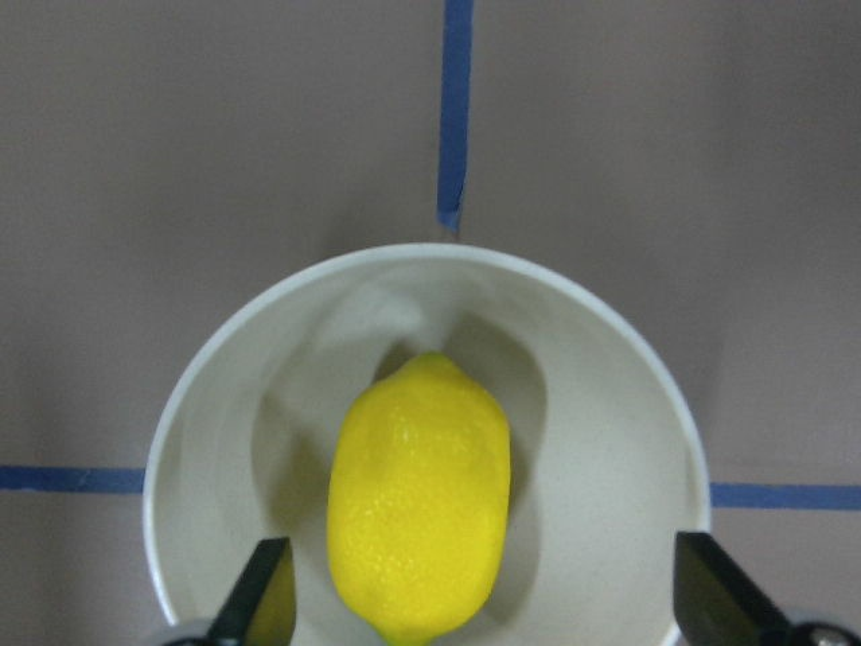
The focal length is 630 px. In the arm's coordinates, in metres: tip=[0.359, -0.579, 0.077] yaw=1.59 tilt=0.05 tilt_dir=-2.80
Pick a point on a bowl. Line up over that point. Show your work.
Bowl: pixel (608, 464)
Spot straight below the gripper: (475, 518)
Error right in the picture ≈ 0.045 m
Error up in the picture ≈ 0.007 m
Picture right, in the arm's axes = (cos(yaw), sin(yaw)) = (cos(1.59), sin(1.59)) = (-0.019, 1.000)
Picture up, in the arm's axes = (-sin(yaw), cos(yaw)) = (-1.000, -0.019)
Move = error right × picture right + error up × picture up = 0.045 × (-0.019, 1.000) + 0.007 × (-1.000, -0.019) = (-0.008, 0.045) m
Target = tip + move = (0.359, -0.579) + (-0.008, 0.045) = (0.351, -0.534) m
Length of the move = √((-0.008)² + 0.045²) = 0.046 m
Lined up to begin with (within 0.02 m)? 0.046 ≥ 0.02, so no
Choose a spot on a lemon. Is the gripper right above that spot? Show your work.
Lemon: pixel (417, 518)
Spot straight below the gripper: (475, 518)
Error right in the picture ≈ -0.016 m
Error up in the picture ≈ 0.000 m
Picture right, in the arm's axes = (cos(yaw), sin(yaw)) = (cos(1.59), sin(1.59)) = (-0.019, 1.000)
Picture up, in the arm's axes = (-sin(yaw), cos(yaw)) = (-1.000, -0.019)
Move = error right × picture right + error up × picture up = -0.016 × (-0.019, 1.000) + 0.000 × (-1.000, -0.019) = (0.000, -0.016) m
Target = tip + move = (0.359, -0.579) + (0.000, -0.016) = (0.359, -0.595) m
Length of the move = √(0.000² + (-0.016)²) = 0.016 m
Lined up (within 0.02 m)? 0.016 < 0.02, so yes
